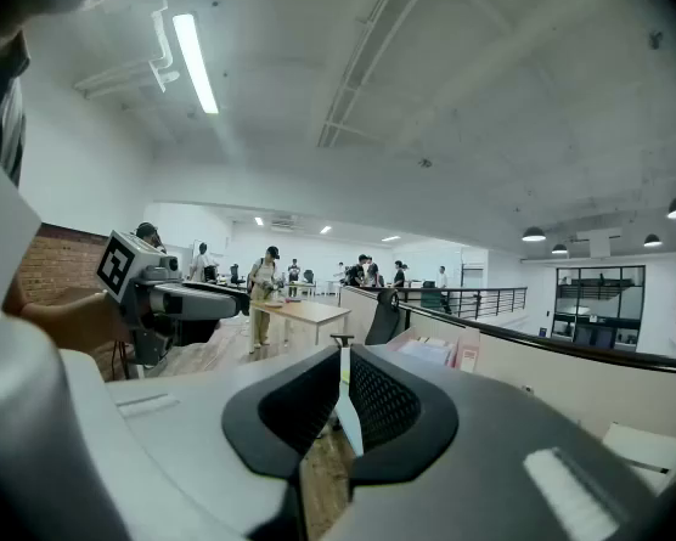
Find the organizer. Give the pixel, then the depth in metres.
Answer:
(441,348), 0.683 metres

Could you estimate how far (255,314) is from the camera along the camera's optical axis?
252.2 centimetres

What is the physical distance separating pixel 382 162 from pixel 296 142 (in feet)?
5.373

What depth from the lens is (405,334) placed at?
2.534 ft

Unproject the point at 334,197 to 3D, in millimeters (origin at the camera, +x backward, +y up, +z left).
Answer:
(-2944, 1236, 57)

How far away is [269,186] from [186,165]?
5.127 ft

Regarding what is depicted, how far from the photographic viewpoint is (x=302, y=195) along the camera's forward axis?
9.253 ft

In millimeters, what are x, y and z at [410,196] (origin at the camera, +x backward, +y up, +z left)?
(-3231, 1439, -1410)

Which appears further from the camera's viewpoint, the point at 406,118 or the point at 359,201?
the point at 359,201

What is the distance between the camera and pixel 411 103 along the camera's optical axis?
1785mm

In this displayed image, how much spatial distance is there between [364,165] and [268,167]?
1695 millimetres

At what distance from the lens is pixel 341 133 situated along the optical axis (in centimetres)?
260.2

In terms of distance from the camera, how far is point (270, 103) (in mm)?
1892

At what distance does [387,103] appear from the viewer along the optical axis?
1872 millimetres

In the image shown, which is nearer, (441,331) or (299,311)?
(441,331)

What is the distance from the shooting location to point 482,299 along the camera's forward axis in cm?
439.0

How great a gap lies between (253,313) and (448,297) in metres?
4.086

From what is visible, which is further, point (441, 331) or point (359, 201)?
point (359, 201)
